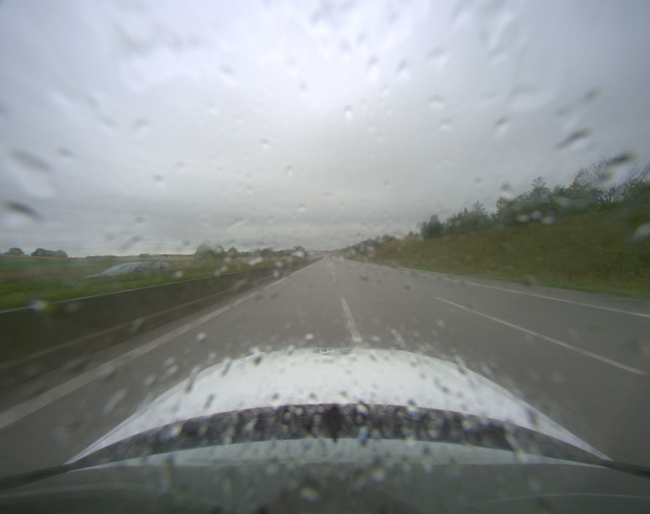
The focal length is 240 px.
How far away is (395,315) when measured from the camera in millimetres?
6325

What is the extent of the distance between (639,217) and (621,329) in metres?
19.5

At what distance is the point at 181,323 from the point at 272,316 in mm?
2140

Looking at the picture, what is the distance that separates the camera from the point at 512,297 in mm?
8617

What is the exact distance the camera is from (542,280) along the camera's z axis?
12986 millimetres

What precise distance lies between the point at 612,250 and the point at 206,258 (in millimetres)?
79297

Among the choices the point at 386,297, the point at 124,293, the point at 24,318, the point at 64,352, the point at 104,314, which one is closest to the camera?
the point at 24,318

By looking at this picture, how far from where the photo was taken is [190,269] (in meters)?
11.8

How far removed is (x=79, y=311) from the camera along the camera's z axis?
12.7 ft

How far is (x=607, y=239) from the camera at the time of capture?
15.3 m

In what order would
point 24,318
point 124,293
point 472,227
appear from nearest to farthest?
point 24,318, point 124,293, point 472,227

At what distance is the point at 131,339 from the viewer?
4.69m

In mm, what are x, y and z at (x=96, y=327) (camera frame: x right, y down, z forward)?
(-3953, 1193, 4117)

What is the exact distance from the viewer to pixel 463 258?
93.9ft

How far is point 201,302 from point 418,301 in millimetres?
6982

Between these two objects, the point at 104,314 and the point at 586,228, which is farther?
the point at 586,228

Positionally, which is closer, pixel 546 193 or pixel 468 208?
pixel 546 193

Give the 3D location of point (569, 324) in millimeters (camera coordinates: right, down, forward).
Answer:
(5252, 1488, 5325)

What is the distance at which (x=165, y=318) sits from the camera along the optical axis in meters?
5.80

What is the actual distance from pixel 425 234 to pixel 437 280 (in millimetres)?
62866

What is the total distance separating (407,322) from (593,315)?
4.80 m

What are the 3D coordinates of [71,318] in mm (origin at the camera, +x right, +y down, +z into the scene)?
(-4001, 956, 3776)
